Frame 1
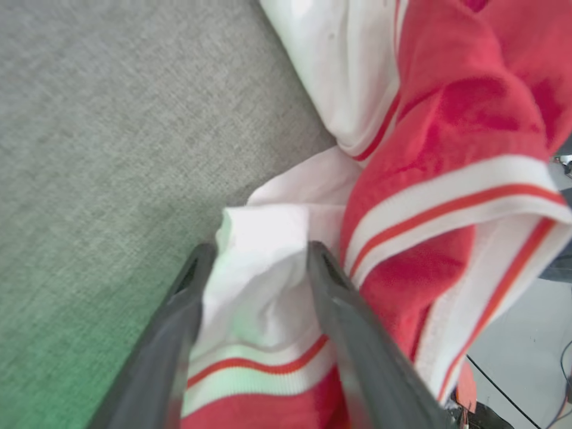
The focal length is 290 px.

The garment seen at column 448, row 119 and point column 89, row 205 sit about 108 mm from each other.
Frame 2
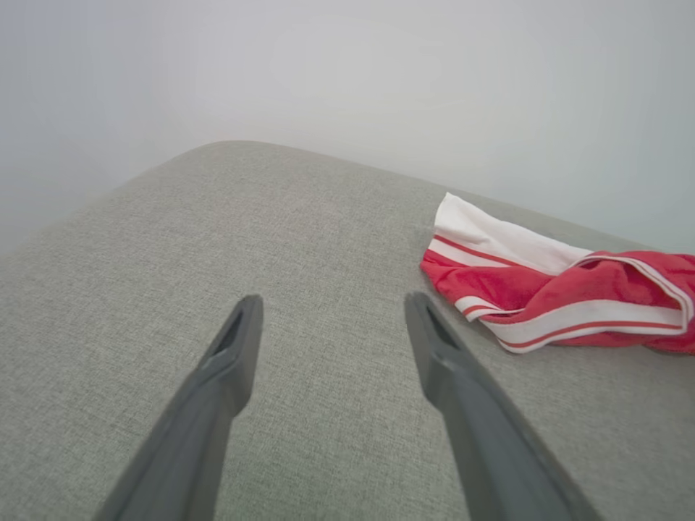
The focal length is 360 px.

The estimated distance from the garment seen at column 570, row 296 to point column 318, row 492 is 191 mm.
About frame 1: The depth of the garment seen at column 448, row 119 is 82 mm.
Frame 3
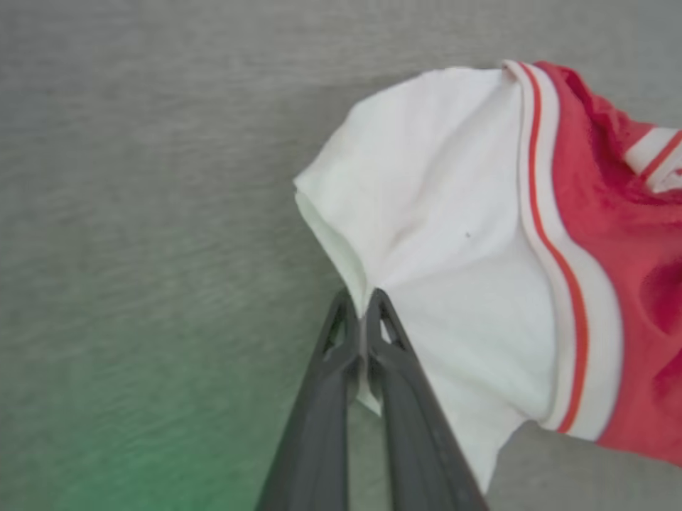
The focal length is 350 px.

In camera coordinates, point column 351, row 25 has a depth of 140 mm.
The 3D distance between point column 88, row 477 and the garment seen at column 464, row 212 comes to 138 mm.
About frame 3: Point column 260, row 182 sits 118 mm from the camera.
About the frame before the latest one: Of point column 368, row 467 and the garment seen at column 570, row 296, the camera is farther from the garment seen at column 570, row 296.
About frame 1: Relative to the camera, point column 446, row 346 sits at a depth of 87 mm.
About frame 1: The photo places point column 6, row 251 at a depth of 76 mm.
